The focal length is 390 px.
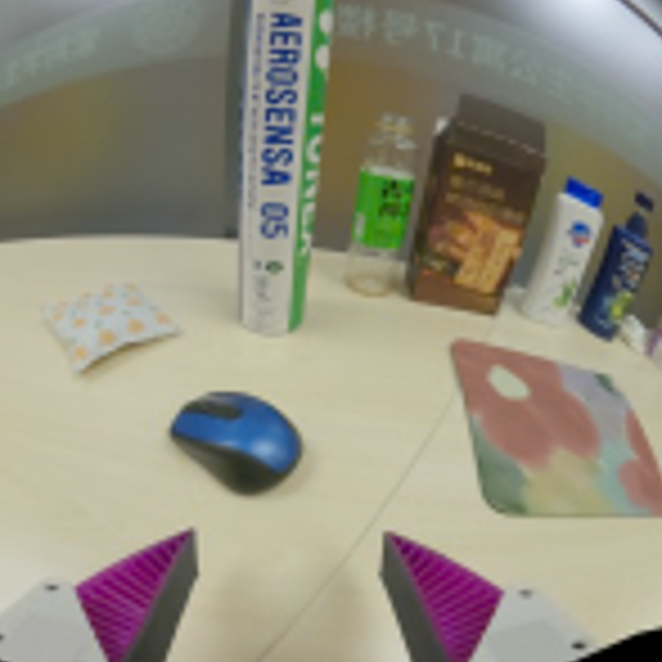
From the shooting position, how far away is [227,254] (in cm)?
51.8

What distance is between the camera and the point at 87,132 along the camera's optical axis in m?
0.54

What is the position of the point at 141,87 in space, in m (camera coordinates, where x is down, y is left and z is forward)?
(-0.421, 0.291, 0.502)

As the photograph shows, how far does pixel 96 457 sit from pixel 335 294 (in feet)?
1.01

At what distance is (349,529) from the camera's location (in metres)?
0.22

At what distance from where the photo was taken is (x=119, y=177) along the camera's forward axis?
23.47 inches

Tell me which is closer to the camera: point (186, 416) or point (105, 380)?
point (186, 416)

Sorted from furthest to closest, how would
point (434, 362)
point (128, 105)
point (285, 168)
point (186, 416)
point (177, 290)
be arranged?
point (128, 105) > point (177, 290) > point (434, 362) > point (285, 168) > point (186, 416)

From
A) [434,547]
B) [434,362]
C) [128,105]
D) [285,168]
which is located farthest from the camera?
[128,105]

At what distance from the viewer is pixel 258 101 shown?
0.26 m

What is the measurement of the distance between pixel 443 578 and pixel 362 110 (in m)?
0.60

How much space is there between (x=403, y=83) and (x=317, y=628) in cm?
64.5

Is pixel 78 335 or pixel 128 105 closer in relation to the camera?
pixel 78 335

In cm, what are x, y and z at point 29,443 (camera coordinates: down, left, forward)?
(7.8, 22.9, 22.7)

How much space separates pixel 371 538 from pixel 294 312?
8.62 inches

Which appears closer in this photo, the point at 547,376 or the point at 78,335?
the point at 78,335

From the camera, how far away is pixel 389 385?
1.112 ft

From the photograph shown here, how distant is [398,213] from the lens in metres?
0.41

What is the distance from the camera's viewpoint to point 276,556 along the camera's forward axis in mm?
200

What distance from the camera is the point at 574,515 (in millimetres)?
241

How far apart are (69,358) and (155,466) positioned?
152mm

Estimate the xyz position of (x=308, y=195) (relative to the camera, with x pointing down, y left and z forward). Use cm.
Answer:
(-11.2, 1.6, 31.1)

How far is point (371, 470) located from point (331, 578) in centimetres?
8.5
